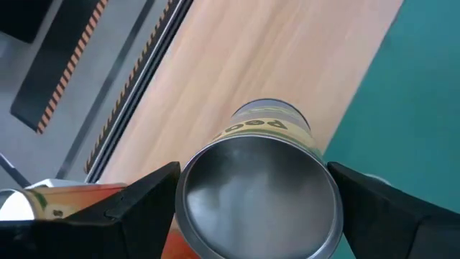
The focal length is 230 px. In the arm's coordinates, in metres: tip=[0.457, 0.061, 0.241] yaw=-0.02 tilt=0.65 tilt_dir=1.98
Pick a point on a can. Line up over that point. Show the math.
Can: at (259, 201)
Going straight down, the gripper lands at: (253, 172)
Offset right in the picture: about 0.003 m
Offset up in the picture: about -0.013 m
Picture right, in the arm's axes = (cos(yaw), sin(yaw)) = (cos(-0.02), sin(-0.02)) = (1.000, -0.020)
Picture up, in the arm's axes = (-sin(yaw), cos(yaw)) = (0.020, 1.000)
Move = offset right * picture right + offset up * picture up = 0.003 * (1.000, -0.020) + (-0.013) * (0.020, 1.000) = (0.003, -0.013) m
New position = tip + move = (0.457, 0.061) + (0.003, -0.013) = (0.460, 0.048) m
Distance to move = sqrt(0.003^2 + (-0.013)^2) = 0.013 m
Lined up already (within 0.02 m)? 0.013 < 0.02, so yes
